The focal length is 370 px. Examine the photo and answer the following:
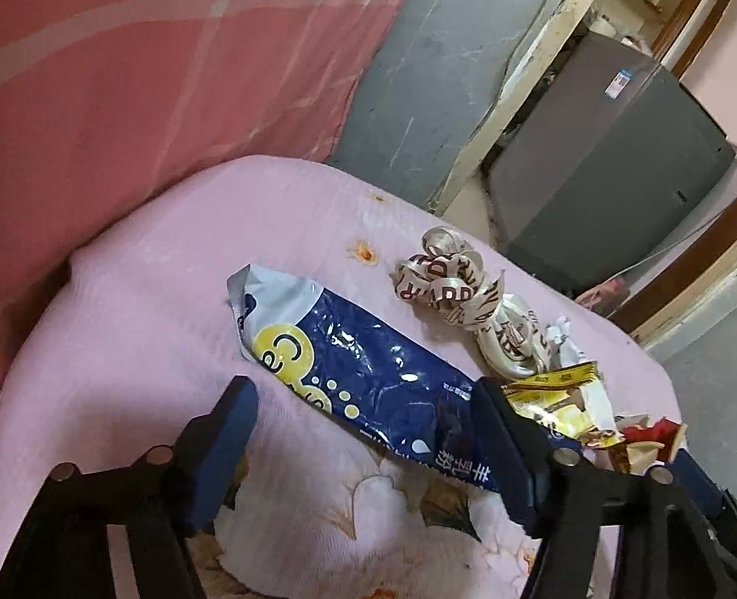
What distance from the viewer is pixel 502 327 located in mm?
169

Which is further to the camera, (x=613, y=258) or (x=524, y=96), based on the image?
(x=613, y=258)

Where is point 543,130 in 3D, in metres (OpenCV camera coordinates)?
(0.627, -0.596, 1.087)

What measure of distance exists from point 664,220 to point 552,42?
2.852 ft

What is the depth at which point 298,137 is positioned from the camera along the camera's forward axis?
34.5 cm

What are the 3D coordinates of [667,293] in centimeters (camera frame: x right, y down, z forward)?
(83.0, -0.8, 75.5)

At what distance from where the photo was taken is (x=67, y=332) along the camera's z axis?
0.098 meters

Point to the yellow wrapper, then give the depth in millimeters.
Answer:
[555,391], 149 millimeters

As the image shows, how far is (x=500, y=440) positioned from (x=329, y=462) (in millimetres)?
56

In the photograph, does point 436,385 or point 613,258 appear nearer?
point 436,385

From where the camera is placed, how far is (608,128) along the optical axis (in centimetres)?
76.0

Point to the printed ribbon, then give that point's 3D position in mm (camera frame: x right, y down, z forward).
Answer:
[448, 284], at (35, -6, 156)

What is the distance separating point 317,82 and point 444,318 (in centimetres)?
24.2

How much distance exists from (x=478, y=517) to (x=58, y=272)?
0.657 ft

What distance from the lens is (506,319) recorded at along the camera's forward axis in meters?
0.168

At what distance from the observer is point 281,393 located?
120 millimetres

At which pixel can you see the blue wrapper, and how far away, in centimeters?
(360, 381), 12.7 centimeters

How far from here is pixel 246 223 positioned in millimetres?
163

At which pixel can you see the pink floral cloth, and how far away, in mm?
(151, 334), 110 mm

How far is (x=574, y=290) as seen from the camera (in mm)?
1213

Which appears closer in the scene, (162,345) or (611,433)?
(162,345)
